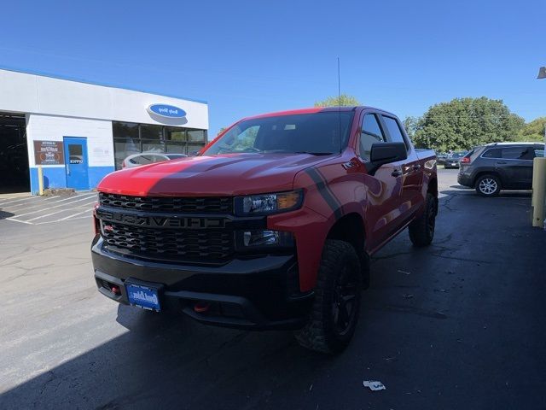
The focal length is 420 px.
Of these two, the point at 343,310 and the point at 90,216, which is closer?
the point at 343,310

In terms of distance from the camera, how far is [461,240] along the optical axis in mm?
6824

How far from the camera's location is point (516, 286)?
14.8 feet

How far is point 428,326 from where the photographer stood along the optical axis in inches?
140

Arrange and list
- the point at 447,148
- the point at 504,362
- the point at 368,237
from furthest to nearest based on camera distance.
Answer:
the point at 447,148 → the point at 368,237 → the point at 504,362

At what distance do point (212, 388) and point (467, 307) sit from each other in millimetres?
2565

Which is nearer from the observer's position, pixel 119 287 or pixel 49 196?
pixel 119 287

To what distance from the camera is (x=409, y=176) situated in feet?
16.2

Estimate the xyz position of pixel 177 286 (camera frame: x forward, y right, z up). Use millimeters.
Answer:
(2592, -588, -504)

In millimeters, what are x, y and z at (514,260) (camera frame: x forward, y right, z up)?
(5504, 3165, -734)

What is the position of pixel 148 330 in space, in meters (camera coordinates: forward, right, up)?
(3.60, -1.07, -1.08)

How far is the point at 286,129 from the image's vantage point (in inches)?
160

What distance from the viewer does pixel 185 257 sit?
2.64 m

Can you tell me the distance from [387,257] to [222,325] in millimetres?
3780

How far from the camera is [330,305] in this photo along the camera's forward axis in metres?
2.79

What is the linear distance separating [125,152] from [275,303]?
20.5 metres

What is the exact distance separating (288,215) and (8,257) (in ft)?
19.1

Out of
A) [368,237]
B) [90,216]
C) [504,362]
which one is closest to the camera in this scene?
[504,362]

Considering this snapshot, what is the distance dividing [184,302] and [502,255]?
16.1 ft

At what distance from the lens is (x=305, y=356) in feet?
10.2

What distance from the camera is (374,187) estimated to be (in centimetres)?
372

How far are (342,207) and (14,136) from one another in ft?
88.7

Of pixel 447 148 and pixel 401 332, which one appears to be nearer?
pixel 401 332
